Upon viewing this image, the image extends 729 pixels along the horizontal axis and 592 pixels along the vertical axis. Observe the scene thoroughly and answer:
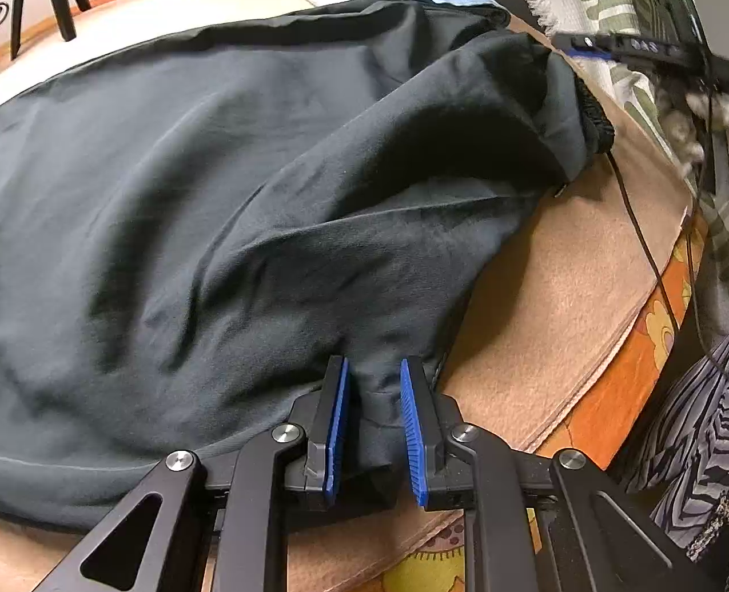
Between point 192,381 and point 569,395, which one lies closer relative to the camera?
point 192,381

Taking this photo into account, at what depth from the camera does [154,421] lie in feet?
0.334

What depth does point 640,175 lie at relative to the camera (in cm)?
26.3

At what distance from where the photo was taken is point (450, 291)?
13.1 centimetres

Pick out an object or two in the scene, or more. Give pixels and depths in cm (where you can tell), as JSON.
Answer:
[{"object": "zebra-patterned leg", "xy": [725, 399]}, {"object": "cable", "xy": [642, 240]}, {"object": "tan blanket", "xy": [565, 285], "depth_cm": 16.8}]

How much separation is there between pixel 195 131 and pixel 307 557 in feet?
0.589

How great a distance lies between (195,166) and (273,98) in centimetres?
5.8

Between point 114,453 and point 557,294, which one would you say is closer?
point 114,453

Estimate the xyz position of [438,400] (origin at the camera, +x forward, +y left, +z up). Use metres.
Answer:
(0.098, -0.021, -0.031)

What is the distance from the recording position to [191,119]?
0.450 ft

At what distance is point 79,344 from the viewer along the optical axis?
0.099 m

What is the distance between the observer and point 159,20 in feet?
0.630

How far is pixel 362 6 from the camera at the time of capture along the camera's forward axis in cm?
19.7

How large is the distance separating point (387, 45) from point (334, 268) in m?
0.174

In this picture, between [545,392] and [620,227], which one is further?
[620,227]

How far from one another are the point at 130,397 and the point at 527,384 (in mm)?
160

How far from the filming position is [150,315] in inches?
4.46

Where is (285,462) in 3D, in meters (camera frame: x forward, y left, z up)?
(0.072, 0.018, -0.038)
